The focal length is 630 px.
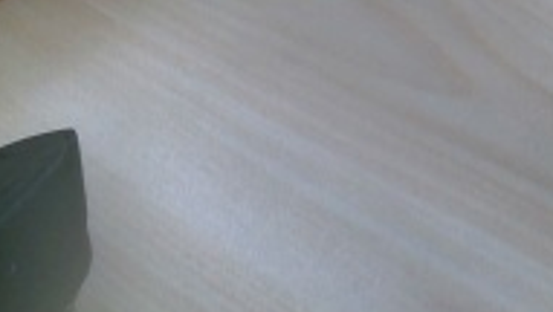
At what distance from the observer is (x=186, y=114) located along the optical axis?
0.166 metres

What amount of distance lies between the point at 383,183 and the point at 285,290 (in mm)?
36

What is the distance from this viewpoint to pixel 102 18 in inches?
7.04

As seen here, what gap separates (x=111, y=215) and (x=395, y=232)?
0.224 feet

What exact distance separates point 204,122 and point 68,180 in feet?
0.262

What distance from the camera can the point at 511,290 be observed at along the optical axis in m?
0.146

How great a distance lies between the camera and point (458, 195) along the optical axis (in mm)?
156

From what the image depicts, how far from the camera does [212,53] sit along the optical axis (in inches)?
6.83

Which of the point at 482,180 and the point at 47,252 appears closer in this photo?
the point at 47,252

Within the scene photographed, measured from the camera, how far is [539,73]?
16.9 cm

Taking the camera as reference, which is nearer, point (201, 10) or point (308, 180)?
point (308, 180)

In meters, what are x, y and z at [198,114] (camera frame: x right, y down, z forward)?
(-0.020, -0.011, 0.166)

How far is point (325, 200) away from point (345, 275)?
1.9cm

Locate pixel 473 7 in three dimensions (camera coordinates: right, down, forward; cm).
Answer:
(5.8, -4.4, 17.8)

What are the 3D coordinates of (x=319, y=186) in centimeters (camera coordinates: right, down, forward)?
(1.1, 0.7, 15.7)

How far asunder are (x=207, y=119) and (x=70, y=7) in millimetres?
54

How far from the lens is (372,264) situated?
14.9 centimetres

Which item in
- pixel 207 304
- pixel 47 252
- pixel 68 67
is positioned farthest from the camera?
pixel 68 67

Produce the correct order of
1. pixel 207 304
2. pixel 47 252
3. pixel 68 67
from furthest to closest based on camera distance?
pixel 68 67 > pixel 207 304 > pixel 47 252

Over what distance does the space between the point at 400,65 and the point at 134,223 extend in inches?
3.20

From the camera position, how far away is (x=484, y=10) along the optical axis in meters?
0.178

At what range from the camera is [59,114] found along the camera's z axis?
0.548 feet

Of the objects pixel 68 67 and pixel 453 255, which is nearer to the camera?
pixel 453 255
